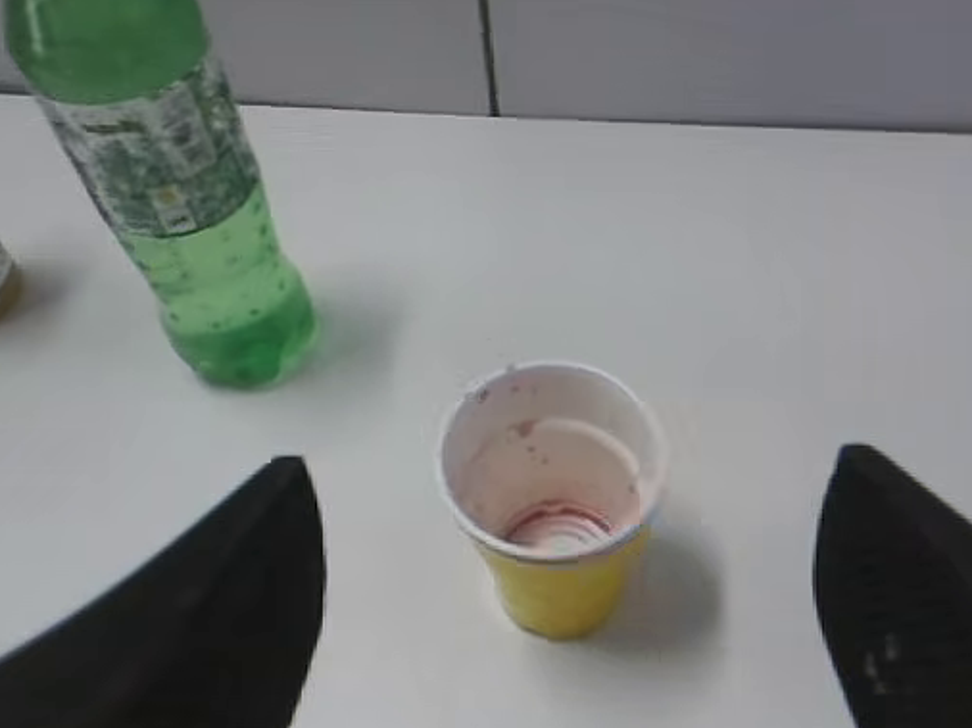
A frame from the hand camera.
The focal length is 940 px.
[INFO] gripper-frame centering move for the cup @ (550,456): 0.5cm to the left and 10.5cm down.
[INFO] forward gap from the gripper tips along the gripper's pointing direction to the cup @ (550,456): 18.9cm.
